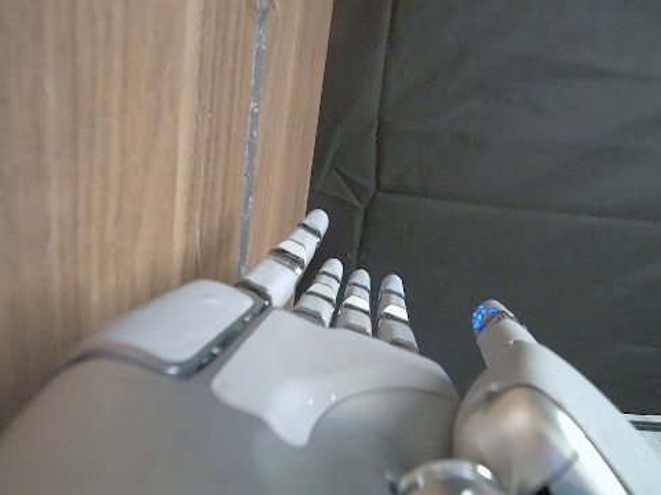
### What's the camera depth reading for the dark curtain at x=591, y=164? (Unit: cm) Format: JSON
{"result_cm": 44.0}

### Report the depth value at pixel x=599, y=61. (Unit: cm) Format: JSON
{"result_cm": 40.7}

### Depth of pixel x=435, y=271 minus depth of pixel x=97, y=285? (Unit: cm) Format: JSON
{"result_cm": 39.4}

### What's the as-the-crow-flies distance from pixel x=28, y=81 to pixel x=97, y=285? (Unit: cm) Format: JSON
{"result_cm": 5.9}

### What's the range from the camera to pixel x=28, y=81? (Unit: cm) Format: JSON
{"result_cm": 8.9}

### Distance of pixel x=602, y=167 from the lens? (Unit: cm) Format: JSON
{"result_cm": 43.9}

